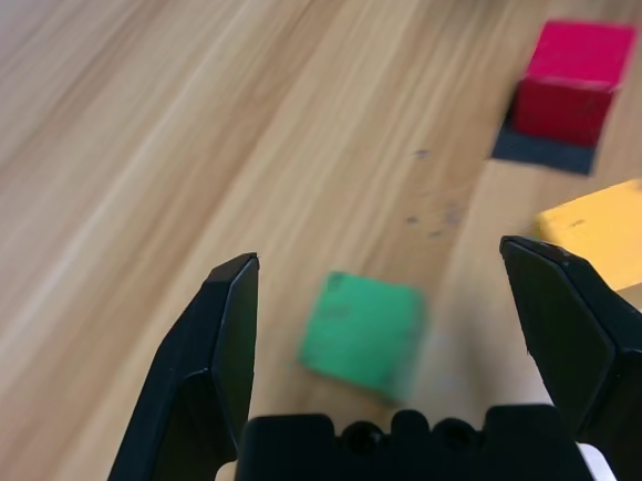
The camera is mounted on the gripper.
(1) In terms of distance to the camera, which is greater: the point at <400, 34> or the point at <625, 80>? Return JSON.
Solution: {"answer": "point at <400, 34>"}
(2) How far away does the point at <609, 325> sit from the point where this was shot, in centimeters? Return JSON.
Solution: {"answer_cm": 7.8}
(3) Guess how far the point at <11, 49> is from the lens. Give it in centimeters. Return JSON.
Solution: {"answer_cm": 39.4}
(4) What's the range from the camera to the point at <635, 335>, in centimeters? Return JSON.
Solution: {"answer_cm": 7.5}
